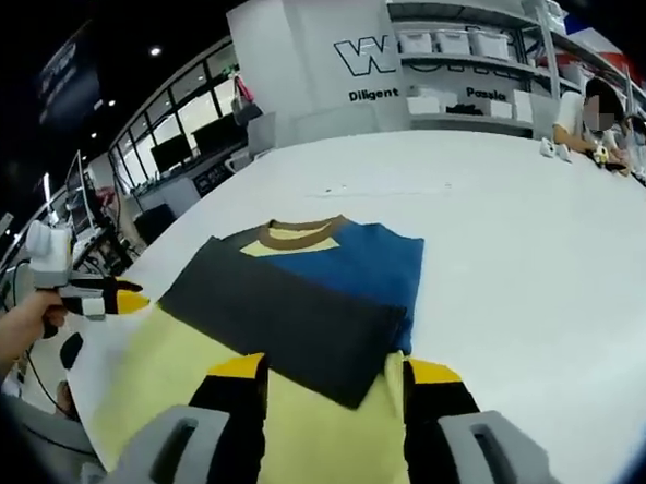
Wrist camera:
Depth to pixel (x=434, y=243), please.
251 mm.

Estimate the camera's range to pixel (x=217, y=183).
2082 mm.

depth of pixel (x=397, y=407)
122 mm.

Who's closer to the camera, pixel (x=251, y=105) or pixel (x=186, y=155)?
Pixel (x=251, y=105).

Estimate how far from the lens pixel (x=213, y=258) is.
324 mm.

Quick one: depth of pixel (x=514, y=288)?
166 mm.

